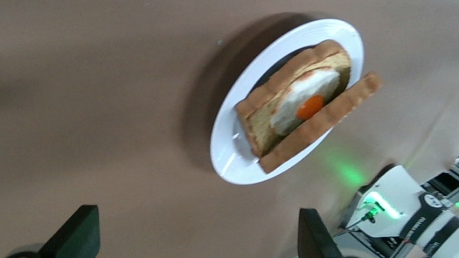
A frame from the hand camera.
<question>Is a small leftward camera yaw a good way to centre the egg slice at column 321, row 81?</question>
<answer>no</answer>
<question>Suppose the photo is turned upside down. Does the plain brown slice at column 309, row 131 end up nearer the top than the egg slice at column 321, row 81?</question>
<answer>yes</answer>
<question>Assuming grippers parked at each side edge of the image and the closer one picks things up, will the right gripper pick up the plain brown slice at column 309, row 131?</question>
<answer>yes</answer>
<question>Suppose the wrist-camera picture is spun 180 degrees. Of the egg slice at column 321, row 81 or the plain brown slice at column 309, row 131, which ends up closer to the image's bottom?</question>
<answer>the egg slice</answer>
